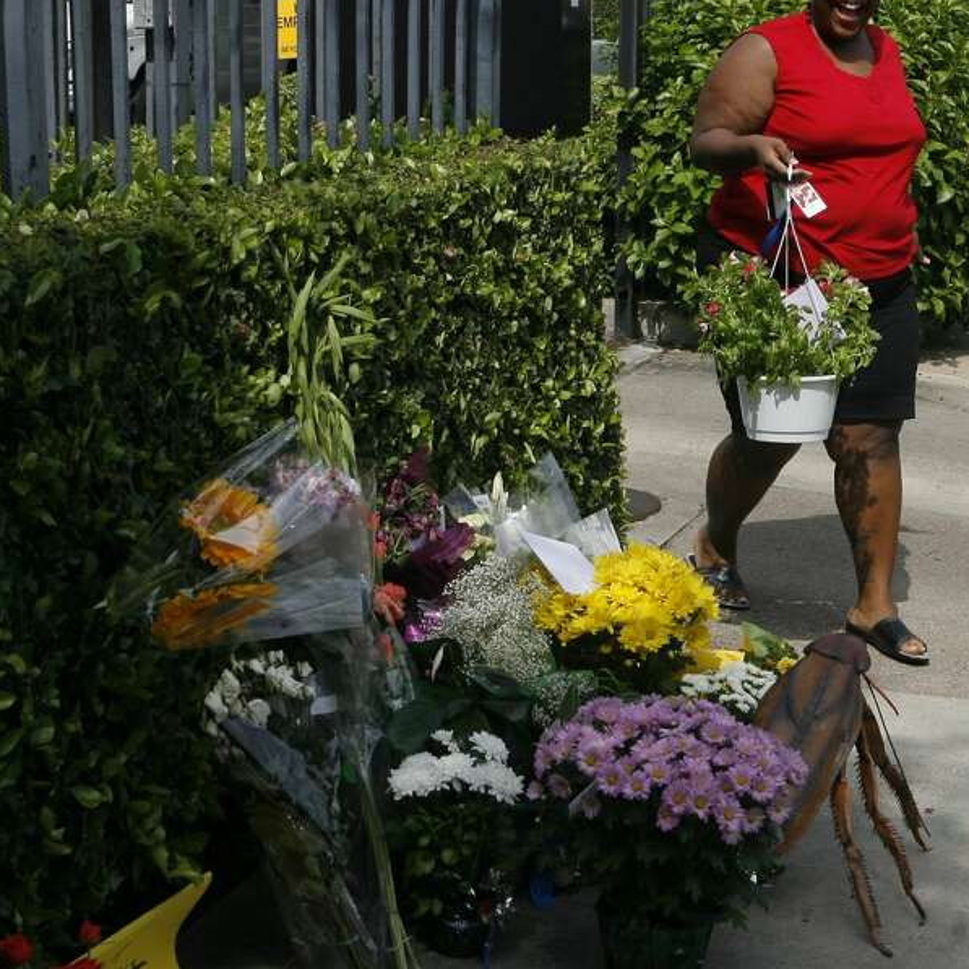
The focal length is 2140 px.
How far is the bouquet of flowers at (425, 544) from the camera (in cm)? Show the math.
Opposite edges: (420, 448), (420, 636)
Actual size ≈ 38.3 cm
Size in pixels = 636 - 448 = 188 px
Depth = focal length · actual size / size in pixels = 2140 · 38.3 / 188 = 436.0 cm
